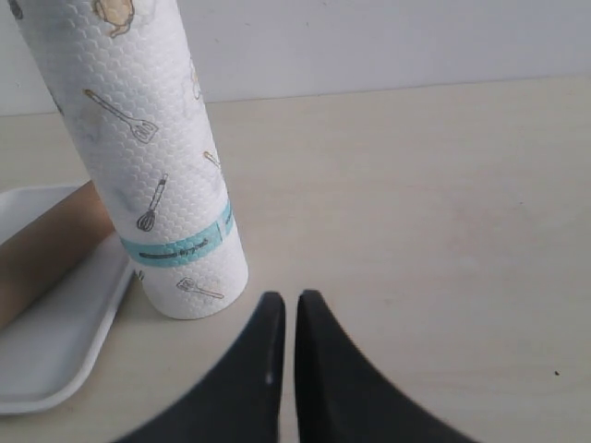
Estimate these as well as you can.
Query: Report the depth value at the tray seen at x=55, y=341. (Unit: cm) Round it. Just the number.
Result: 34
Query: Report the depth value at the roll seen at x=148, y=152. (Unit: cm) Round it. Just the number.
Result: 26
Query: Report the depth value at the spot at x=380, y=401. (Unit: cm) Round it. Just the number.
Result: 7
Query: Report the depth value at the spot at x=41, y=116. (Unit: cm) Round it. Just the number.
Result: 70
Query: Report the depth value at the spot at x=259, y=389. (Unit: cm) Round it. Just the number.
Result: 7
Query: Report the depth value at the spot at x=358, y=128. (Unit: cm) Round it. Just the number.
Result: 57
